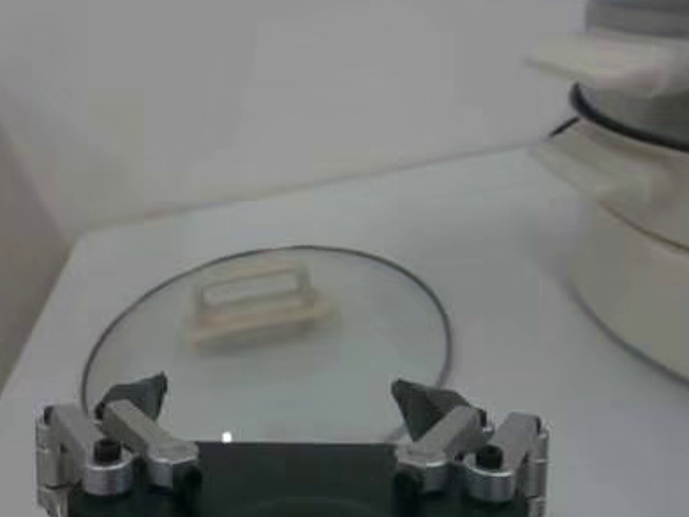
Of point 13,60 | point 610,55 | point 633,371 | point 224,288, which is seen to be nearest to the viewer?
point 610,55

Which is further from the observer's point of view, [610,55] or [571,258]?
[571,258]

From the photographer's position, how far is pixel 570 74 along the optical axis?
1.011 ft

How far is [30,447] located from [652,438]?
38.3cm

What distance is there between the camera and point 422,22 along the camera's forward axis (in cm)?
63.7

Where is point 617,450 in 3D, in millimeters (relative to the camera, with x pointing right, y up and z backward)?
(146, -104, -338)

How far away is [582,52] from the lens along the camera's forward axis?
1.035 ft

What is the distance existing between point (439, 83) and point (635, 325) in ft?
1.250

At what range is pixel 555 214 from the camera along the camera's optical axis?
0.567 metres

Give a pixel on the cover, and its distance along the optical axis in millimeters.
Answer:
[266, 334], 452 millimeters

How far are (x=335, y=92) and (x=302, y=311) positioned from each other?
0.321 meters

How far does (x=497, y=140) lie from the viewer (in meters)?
0.721

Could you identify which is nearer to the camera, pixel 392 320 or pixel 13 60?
pixel 392 320

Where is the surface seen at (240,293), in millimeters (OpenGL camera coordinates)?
(-81, -27, -441)

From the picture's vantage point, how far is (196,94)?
2.055ft

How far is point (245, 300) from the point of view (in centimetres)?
43.7

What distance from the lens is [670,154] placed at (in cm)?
30.9

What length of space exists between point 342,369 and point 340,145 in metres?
0.346
